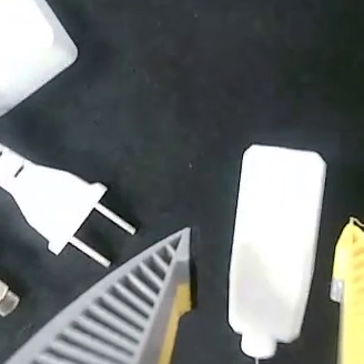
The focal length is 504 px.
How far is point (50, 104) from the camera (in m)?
0.170
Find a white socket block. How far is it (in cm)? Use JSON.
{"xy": [278, 208], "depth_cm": 13.4}
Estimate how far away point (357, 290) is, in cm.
10.6
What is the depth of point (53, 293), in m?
0.161
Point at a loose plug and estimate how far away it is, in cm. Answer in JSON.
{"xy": [44, 199], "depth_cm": 14.8}
